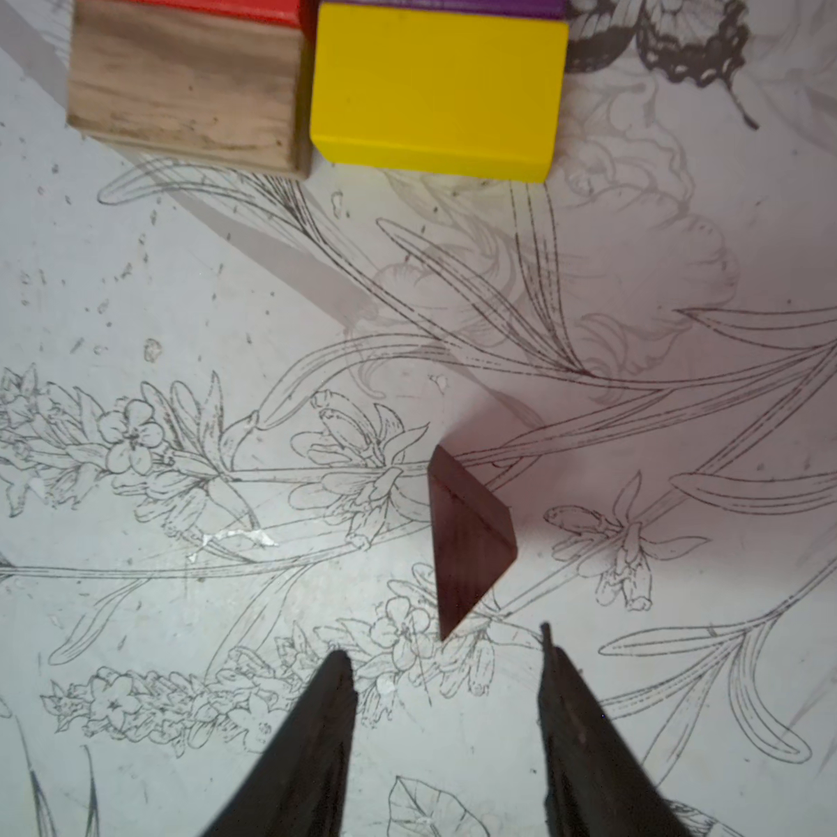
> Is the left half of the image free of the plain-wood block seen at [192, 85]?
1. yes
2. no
2
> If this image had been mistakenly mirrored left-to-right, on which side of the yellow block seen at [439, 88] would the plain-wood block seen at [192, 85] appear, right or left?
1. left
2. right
2
